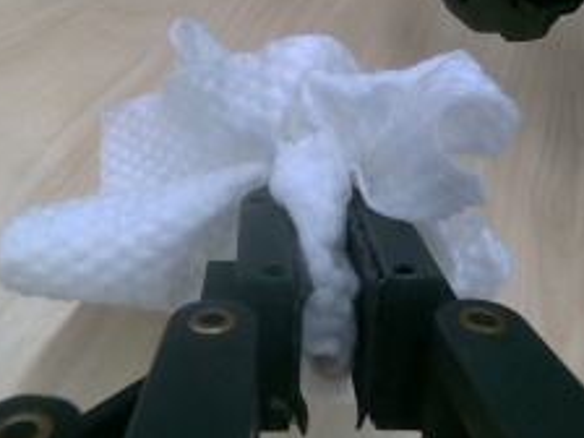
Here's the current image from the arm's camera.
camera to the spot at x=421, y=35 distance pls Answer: 10 inches.
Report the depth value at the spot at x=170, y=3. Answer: 8 inches.
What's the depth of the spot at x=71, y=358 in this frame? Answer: 5 inches.
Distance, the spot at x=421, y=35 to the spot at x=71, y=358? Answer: 8 inches.
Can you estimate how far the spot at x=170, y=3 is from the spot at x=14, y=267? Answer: 5 inches.
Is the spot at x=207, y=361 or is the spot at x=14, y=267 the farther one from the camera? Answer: The spot at x=14, y=267.
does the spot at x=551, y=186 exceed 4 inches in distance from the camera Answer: Yes.
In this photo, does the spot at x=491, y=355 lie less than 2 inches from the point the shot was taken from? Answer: No.
